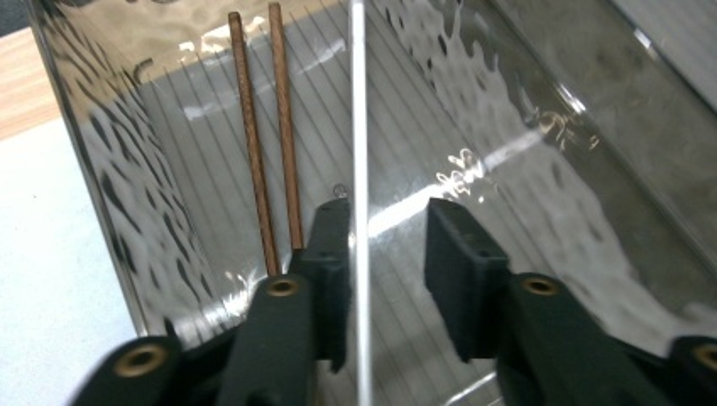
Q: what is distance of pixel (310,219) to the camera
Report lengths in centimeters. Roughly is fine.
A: 18 cm or so.
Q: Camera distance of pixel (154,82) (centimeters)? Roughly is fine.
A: It's roughly 21 cm from the lens.
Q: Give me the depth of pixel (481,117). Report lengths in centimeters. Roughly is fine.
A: Close to 17 cm.
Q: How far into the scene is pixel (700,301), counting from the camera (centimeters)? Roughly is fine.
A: 11 cm or so.
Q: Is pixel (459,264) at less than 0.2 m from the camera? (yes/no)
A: Yes
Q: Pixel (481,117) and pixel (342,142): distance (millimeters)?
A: I'd say 71 mm.
